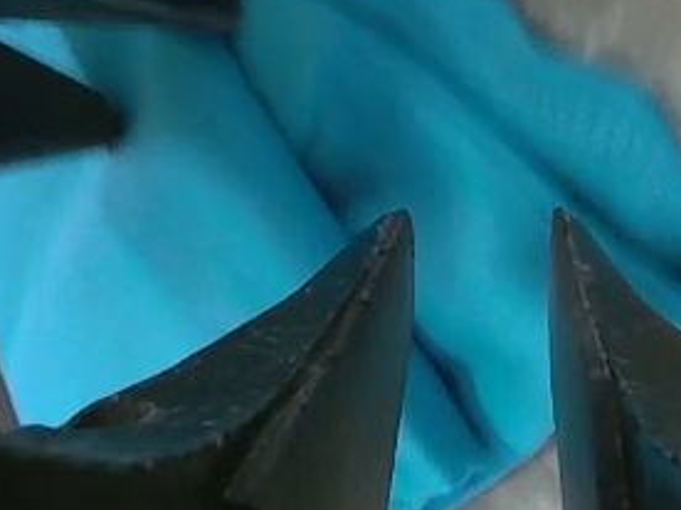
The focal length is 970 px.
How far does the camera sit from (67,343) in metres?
0.275

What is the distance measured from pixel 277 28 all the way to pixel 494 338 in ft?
0.262

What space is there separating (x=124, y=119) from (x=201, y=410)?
171 millimetres

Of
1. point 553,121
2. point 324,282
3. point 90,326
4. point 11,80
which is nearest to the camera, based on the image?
point 324,282

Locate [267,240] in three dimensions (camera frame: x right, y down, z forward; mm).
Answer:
(-15, -3, 212)

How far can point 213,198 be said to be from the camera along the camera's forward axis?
22.2 cm

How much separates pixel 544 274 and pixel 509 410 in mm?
31

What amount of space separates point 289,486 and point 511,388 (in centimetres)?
11.5

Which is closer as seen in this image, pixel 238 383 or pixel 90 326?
pixel 238 383

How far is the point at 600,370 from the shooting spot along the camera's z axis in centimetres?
8.7

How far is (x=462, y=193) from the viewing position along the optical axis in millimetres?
182

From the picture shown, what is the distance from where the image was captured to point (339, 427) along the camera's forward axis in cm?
9.5

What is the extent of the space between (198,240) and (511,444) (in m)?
0.084

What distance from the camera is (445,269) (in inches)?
7.39

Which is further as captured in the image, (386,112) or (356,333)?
(386,112)

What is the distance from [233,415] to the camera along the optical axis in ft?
0.261

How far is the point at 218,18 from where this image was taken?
0.209m

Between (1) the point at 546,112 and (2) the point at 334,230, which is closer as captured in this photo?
(1) the point at 546,112

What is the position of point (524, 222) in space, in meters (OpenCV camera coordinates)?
(0.033, -0.006, 0.173)

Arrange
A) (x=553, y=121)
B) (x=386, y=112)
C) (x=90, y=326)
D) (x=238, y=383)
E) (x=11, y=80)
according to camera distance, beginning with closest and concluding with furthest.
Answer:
1. (x=238, y=383)
2. (x=553, y=121)
3. (x=386, y=112)
4. (x=11, y=80)
5. (x=90, y=326)

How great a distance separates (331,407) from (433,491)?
0.103 metres

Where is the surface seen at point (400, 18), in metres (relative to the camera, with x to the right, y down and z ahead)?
(0.011, -0.046, 0.186)

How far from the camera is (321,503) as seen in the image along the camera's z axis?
0.291 feet
